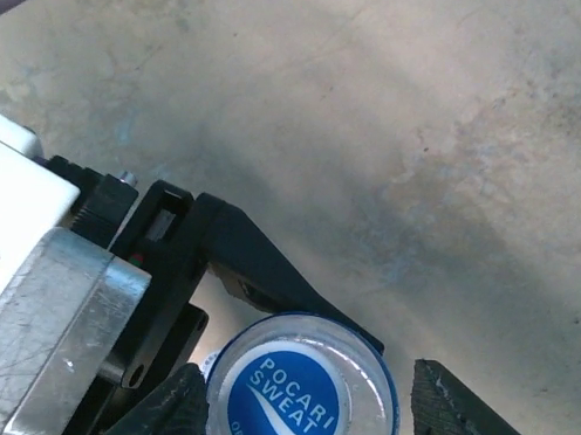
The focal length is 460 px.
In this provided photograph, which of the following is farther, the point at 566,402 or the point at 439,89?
the point at 439,89

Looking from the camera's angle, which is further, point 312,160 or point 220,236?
point 312,160

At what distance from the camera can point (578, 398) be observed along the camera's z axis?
0.743 feet

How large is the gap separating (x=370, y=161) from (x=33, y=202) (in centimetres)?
22.8

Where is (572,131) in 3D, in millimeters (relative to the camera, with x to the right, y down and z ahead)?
(173, -53, 277)

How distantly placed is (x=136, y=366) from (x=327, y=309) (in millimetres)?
67

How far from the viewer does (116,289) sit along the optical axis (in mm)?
93

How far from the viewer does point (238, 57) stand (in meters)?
0.352

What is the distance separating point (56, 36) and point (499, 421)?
45.1cm

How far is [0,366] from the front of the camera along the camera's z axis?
0.274ft

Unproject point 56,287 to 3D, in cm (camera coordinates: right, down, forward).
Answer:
(-4.5, 1.4, 8.9)

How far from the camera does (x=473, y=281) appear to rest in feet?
0.847

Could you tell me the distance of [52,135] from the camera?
36.4 cm

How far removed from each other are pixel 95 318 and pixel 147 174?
0.833 ft

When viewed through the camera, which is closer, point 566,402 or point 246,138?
point 566,402

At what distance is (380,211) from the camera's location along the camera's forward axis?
0.935 feet

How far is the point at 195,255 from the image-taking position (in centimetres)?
15.8

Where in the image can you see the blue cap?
(300,408)
